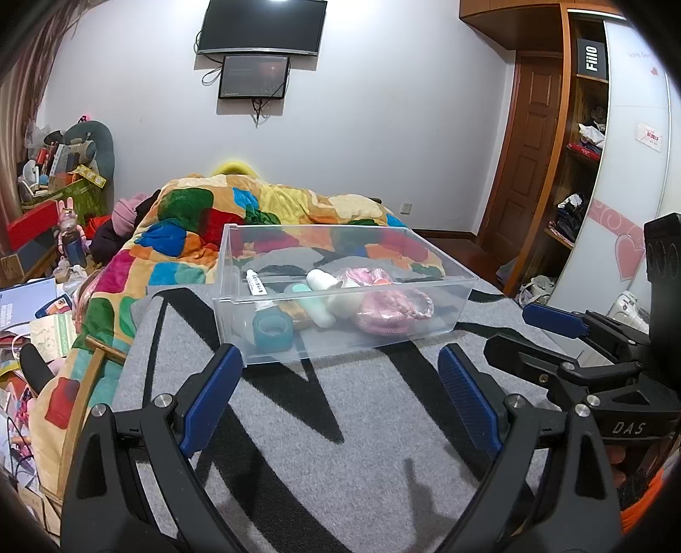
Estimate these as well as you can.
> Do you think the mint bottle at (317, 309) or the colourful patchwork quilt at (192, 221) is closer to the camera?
mint bottle
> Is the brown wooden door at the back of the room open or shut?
Shut
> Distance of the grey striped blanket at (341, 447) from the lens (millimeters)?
155
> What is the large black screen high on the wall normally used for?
Watching TV or video
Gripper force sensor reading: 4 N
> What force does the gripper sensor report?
4 N
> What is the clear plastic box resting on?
The clear plastic box is resting on a grey cloth with black stripes.
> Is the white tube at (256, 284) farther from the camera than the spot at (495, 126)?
No.
